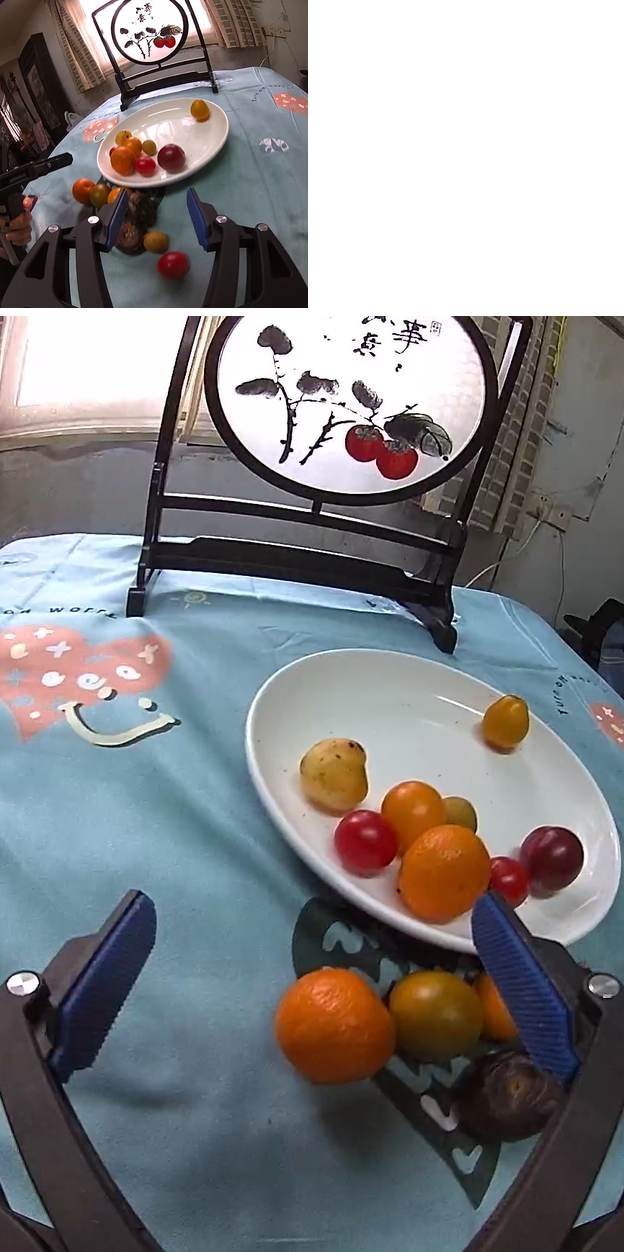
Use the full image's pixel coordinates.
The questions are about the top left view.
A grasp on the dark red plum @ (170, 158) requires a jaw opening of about 0.041 m.
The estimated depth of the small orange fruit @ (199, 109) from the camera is 0.270 m.
